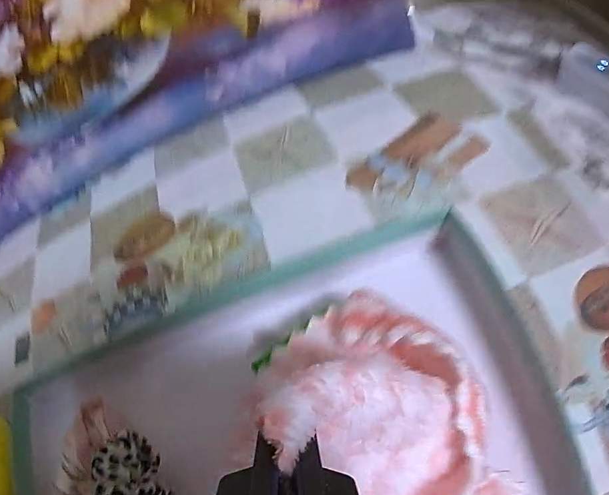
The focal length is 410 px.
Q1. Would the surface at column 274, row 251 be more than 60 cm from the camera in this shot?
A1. no

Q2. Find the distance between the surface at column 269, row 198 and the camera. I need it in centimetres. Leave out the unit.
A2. 27.2

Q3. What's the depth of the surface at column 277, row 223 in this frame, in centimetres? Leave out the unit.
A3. 25.9

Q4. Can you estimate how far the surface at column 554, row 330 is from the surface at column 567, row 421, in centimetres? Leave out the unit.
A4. 5.9

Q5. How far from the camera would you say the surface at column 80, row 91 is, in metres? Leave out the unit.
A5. 0.293

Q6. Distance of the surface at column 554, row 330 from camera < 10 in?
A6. yes

